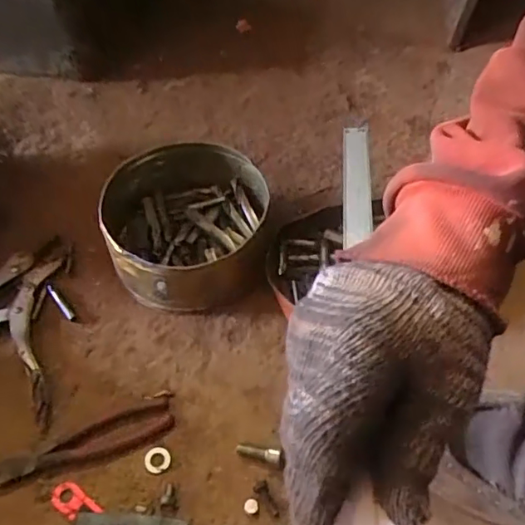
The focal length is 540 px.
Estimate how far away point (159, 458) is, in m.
0.51
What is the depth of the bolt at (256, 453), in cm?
51.2
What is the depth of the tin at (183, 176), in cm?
63.4
